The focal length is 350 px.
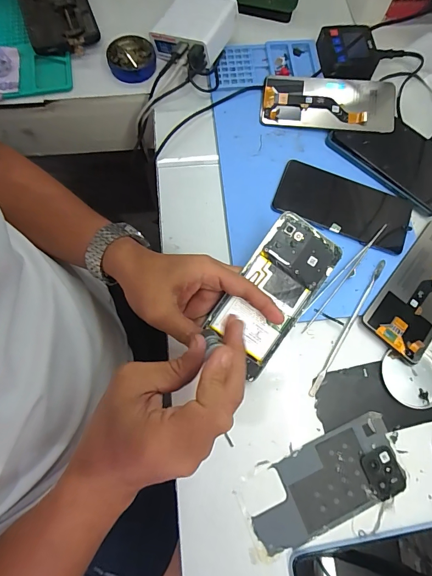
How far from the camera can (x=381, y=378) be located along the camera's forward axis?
37.5cm

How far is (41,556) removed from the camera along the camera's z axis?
0.264m

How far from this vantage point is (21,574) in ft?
0.878

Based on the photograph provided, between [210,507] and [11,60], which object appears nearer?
[210,507]

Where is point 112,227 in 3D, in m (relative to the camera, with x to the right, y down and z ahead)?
(-0.108, -0.065, 0.371)

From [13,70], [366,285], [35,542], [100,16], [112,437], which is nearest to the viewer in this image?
[112,437]

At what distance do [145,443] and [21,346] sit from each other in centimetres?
15.9

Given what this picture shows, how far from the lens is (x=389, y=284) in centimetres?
38.7

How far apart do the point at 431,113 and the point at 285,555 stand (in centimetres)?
56.5

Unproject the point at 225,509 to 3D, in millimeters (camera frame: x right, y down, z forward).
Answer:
(9, 206, 347)

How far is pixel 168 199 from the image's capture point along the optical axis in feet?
1.362

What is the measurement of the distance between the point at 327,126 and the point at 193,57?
0.182 meters

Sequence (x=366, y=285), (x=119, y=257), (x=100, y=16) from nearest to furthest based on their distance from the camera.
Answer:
(x=119, y=257) → (x=366, y=285) → (x=100, y=16)

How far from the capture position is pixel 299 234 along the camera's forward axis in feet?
1.129

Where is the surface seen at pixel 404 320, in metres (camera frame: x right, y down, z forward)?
(0.203, 0.034, 0.379)

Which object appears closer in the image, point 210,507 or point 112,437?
point 112,437

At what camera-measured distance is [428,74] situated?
0.457 meters

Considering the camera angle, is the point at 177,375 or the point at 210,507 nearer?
the point at 177,375

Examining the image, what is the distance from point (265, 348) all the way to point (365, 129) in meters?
0.291

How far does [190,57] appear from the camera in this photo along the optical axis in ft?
1.343

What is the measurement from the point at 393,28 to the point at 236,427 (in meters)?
0.567

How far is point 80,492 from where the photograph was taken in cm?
26.2

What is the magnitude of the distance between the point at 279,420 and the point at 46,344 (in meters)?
0.234
